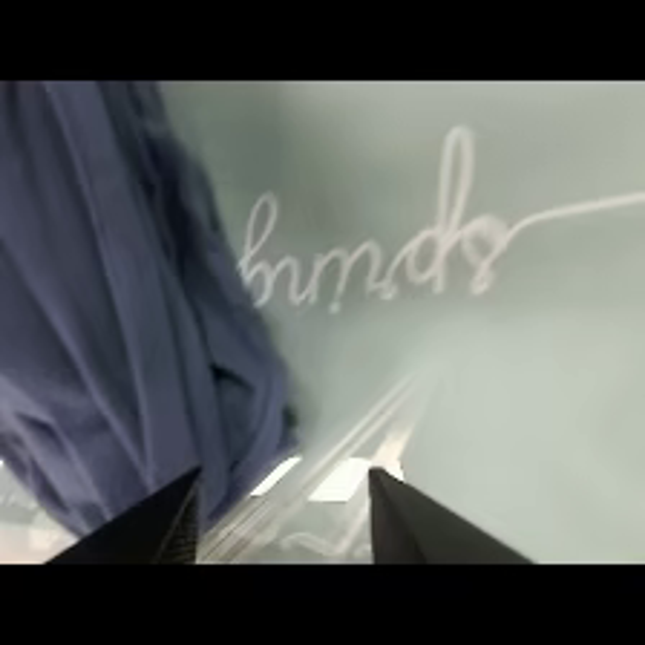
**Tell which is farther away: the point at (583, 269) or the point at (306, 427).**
the point at (306, 427)

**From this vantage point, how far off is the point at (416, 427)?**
22.0 centimeters

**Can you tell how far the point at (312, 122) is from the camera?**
19.8 centimeters

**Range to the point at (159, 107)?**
22.2 centimeters

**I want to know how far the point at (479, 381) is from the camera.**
20.0 centimeters

